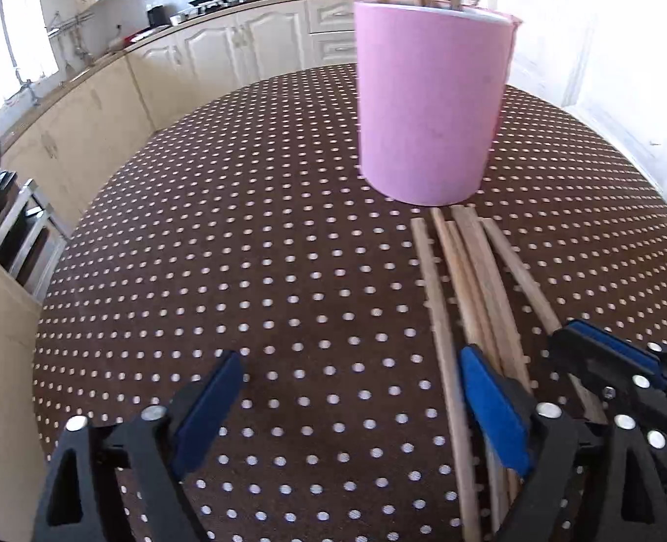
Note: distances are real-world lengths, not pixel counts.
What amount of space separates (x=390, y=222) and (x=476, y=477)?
127mm

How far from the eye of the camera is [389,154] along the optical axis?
14.0cm

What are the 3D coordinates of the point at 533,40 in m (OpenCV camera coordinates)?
(0.362, -0.430, 0.346)

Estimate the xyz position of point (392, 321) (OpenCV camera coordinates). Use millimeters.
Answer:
(24, 21, 125)

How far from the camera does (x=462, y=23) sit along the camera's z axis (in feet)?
0.24

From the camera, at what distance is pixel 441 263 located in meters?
0.14

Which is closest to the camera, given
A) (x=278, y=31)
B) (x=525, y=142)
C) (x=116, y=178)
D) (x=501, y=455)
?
(x=501, y=455)

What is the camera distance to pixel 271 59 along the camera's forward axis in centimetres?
141.4

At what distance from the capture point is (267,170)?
0.20m

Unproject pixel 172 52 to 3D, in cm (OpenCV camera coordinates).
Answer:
(-100.1, -130.6, 128.7)

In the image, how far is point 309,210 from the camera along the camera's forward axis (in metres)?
0.17

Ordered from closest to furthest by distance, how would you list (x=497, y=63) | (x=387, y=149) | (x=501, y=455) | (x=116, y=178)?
1. (x=501, y=455)
2. (x=497, y=63)
3. (x=387, y=149)
4. (x=116, y=178)

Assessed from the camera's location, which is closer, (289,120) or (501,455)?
(501,455)

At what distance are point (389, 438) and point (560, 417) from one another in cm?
6.1

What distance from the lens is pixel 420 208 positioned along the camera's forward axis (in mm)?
161

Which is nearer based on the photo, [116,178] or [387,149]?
[387,149]

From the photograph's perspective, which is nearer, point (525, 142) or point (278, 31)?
point (525, 142)

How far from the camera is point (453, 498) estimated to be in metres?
0.08

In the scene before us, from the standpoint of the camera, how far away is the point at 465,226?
0.472 ft

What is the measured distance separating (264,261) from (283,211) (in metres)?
0.04

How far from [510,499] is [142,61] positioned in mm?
2263

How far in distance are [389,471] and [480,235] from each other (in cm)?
11.6

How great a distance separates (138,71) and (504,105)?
214.3cm
